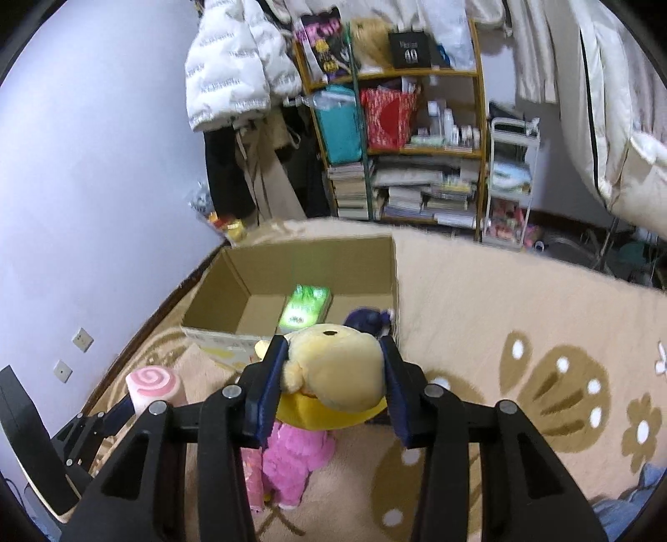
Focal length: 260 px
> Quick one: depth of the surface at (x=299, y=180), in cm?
It's about 118.3 centimetres away.
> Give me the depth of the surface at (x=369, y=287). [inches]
14.5 inches.
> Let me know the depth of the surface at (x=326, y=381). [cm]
Around 9.0 centimetres.
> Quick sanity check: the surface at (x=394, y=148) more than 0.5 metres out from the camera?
Yep
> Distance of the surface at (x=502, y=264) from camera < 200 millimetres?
Nope
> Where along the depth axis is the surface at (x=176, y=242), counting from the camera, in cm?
Somewhere near 110.0 centimetres.
